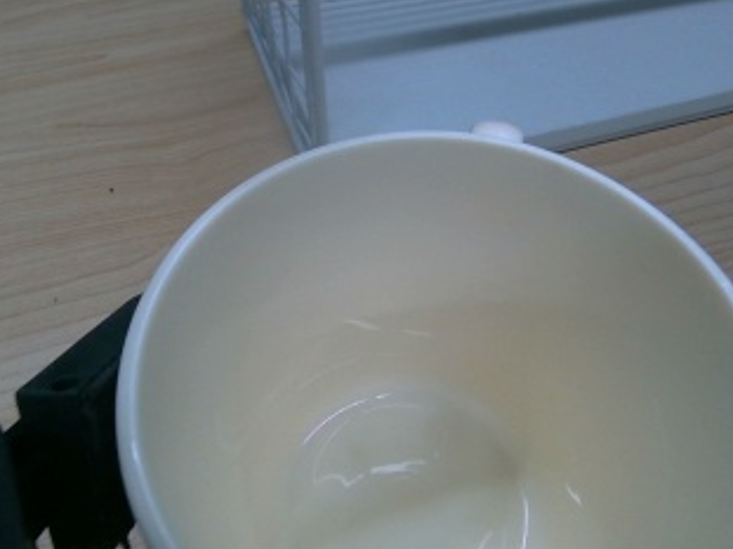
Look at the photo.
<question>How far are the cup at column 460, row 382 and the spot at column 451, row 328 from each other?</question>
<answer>0.7 inches</answer>
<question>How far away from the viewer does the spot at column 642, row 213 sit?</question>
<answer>3.2 inches</answer>
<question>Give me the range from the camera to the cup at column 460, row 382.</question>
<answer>4.7 inches</answer>
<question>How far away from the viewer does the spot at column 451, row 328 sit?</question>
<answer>4.3 inches</answer>
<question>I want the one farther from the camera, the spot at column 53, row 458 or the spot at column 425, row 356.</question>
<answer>the spot at column 425, row 356</answer>
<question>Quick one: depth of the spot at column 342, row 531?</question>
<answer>4.1 inches</answer>
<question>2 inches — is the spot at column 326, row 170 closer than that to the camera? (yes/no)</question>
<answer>no</answer>
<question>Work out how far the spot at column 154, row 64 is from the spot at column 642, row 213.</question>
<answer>10.4 inches</answer>
